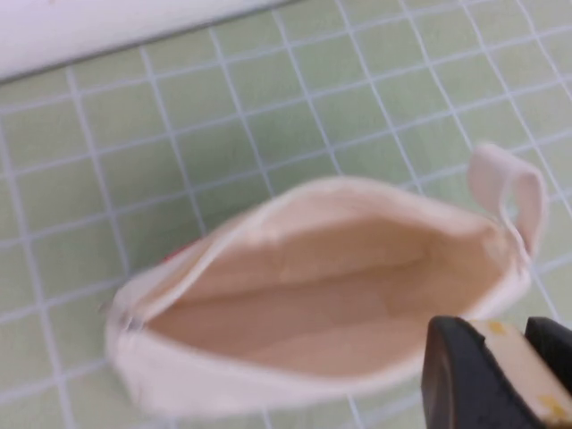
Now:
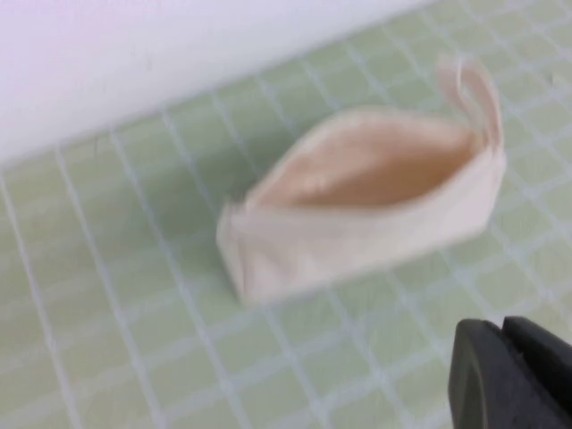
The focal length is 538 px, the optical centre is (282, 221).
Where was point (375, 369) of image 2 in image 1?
out of view
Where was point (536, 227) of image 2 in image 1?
[534, 309]
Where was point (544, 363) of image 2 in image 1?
on the gripper
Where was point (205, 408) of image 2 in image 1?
out of view
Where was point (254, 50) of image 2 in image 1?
out of view
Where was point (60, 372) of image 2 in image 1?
out of view
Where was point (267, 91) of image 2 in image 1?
[222, 58]
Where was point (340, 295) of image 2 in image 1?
hidden
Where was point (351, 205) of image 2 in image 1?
[307, 266]
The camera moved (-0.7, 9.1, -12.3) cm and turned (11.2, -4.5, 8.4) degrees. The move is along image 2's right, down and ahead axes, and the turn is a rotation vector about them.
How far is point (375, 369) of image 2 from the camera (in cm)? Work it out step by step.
Same point in image 1: out of view, so can't triangulate
Depth ≈ 37.7 cm
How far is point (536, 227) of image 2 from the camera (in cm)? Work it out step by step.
Same point in image 1: (534, 309)
Lens distortion: small
With the camera's turn undone = (534, 309) rotated by (-11.2, 4.5, -8.4) degrees = (621, 382)
Shift in y = 382 - 227 = 155 px
Pixels from centre = 382 - 221 = 161 px
Depth = (focal length * move down - pixels from centre * move ahead) / shift = (538 * 9.1 - 161 * (-12.3)) / 155 = (4895.8 - (-1980.3)) / 155 = 6876.1 / 155 = 44.4 cm
